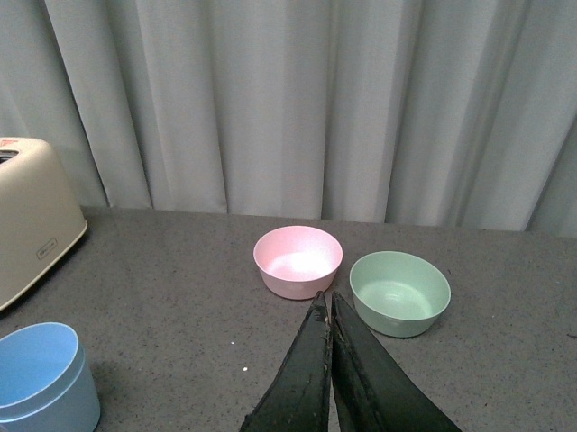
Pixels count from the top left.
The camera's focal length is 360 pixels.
Edge to edge, how wide is the green bowl located at x=401, y=292? Tell me briefly.
The green bowl located at x=401, y=292 has a width of 11.6 cm.
how wide would u say the pink bowl located at x=297, y=258 is
Tell me briefly.
For the pink bowl located at x=297, y=258, the width is 11.4 cm.
